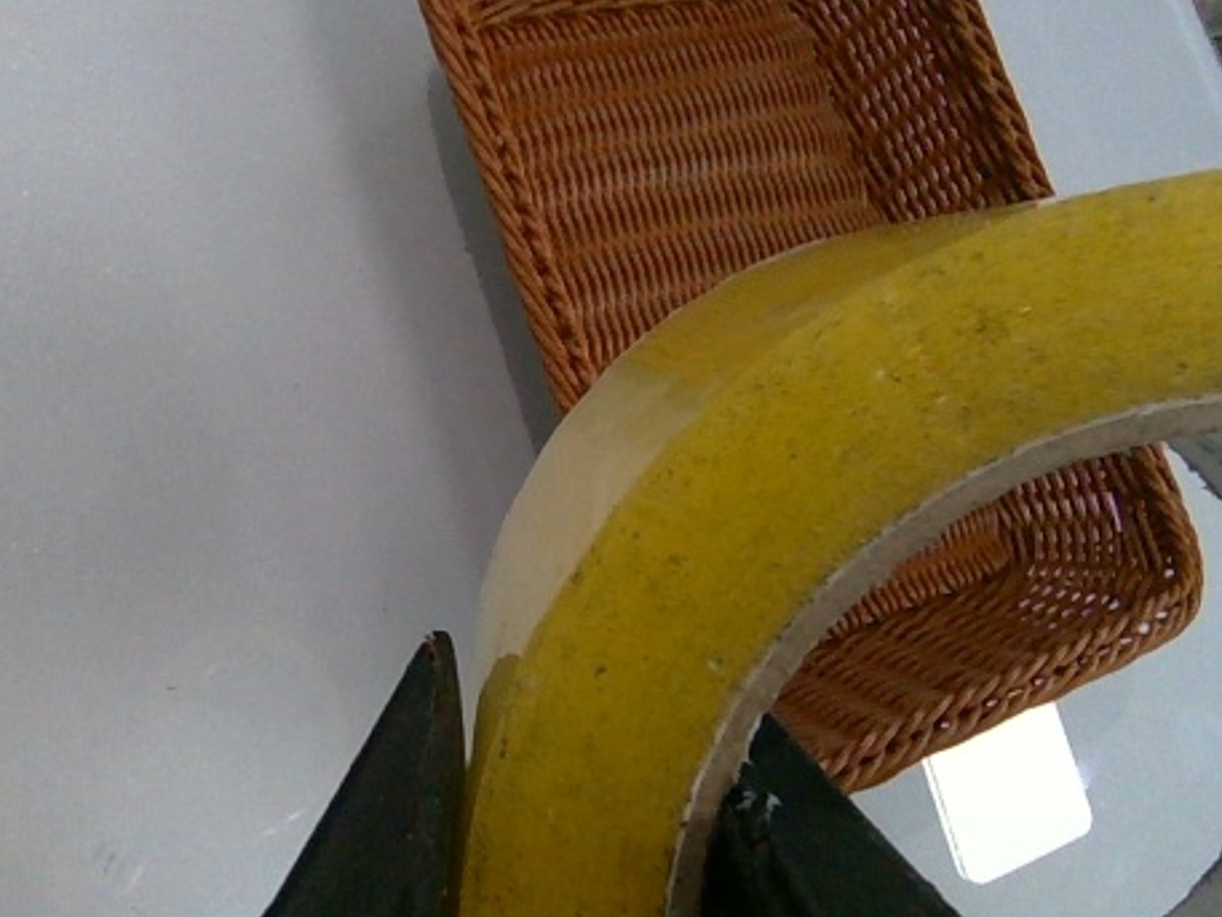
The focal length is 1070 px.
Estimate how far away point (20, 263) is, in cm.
35.0
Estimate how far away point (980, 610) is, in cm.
41.1
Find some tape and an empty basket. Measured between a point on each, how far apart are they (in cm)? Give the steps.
Tape: at (675, 541), depth ≈ 7.3 cm
Empty basket: at (675, 86), depth ≈ 44.3 cm
Gap across the image ≈ 17.5 cm
Depth gap = 44.3 - 7.3 = 37.0 cm
Straight-line distance = sqrt(gap across the image^2 + depth gap^2) = sqrt(17.5^2 + 37.0^2) = 40.9 cm
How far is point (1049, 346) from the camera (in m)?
0.07
